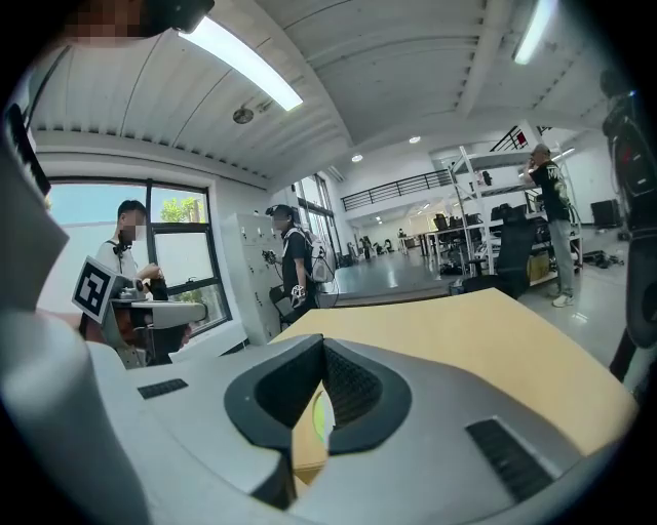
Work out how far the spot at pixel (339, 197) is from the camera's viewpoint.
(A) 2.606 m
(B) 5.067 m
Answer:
B
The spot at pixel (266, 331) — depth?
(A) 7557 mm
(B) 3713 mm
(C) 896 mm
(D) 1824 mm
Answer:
D
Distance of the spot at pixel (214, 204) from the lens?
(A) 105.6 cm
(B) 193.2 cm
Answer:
B
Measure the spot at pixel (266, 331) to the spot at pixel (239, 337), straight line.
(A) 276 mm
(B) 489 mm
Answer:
B
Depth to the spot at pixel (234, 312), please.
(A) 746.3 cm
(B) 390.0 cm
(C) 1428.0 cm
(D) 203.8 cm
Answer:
D
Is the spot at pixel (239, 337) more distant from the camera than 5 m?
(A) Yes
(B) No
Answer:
B
